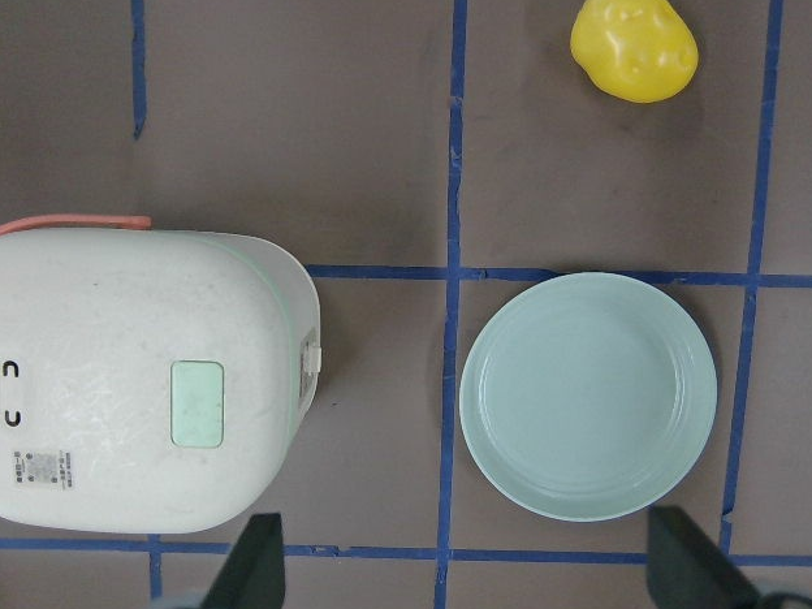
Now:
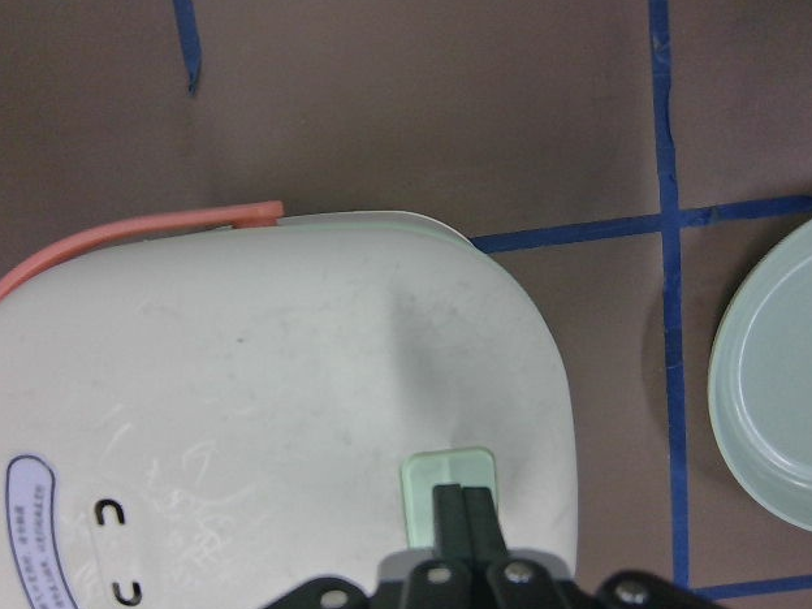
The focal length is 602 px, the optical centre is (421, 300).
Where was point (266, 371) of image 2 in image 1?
[106, 302]
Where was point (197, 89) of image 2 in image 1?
[139, 136]
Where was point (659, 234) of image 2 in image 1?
[445, 282]
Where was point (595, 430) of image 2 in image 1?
[388, 416]
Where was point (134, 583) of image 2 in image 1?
[17, 412]
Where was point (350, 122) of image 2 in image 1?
[241, 174]
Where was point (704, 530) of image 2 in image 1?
[462, 504]
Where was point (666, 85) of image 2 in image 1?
[457, 182]
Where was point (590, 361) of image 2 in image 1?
[389, 364]
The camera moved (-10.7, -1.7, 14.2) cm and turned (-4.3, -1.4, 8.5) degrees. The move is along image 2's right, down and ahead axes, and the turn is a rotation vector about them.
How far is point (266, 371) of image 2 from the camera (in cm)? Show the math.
In image 1: (106, 302)
Lens distortion: small
With the camera's turn undone = (106, 302) rotated by (4.3, 1.4, -8.5) degrees = (125, 302)
Shift in x = 125 − 266 = -141 px
Pixels from centre = 125 − 421 = -296 px
Depth = (focal length × move right − pixels from centre × move ahead) ÷ shift = (602 × (-10.7) − (-296) × 14.2) ÷ (-141) = (-6441.4 − (-4203.2)) ÷ (-141) = -2238.2 ÷ (-141) = 15.9 cm
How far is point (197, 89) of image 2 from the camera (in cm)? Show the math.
In image 1: (139, 136)
Lens distortion: small
With the camera's turn undone = (139, 136) rotated by (4.3, 1.4, -8.5) degrees = (126, 132)
Shift in x = 126 − 197 = -71 px
Pixels from centre = 126 − 421 = -295 px
Depth = (focal length × move right − pixels from centre × move ahead) ÷ shift = (602 × (-10.7) − (-295) × 14.2) ÷ (-71) = (-6441.4 − (-4189)) ÷ (-71) = -2252.4 ÷ (-71) = 31.7 cm
